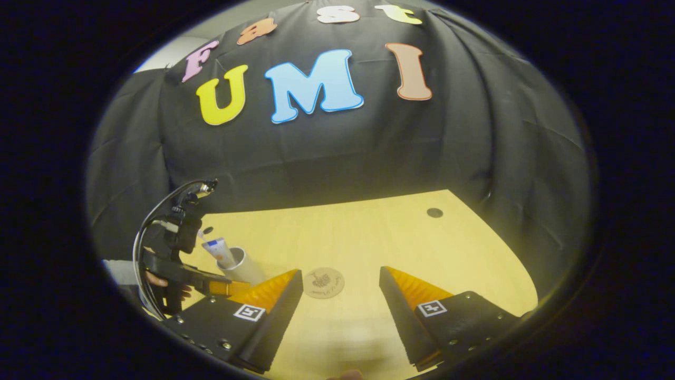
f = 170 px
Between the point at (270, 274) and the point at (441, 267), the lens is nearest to the point at (441, 267).
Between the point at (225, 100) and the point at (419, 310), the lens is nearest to the point at (419, 310).
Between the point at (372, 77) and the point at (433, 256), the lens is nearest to the point at (433, 256).
